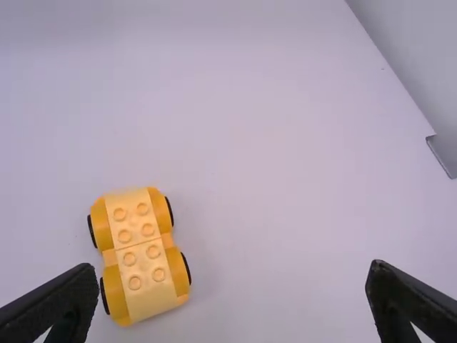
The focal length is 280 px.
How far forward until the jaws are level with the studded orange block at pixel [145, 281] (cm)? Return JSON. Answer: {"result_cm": 6.4}
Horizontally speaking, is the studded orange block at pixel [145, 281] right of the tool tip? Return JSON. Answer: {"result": false}
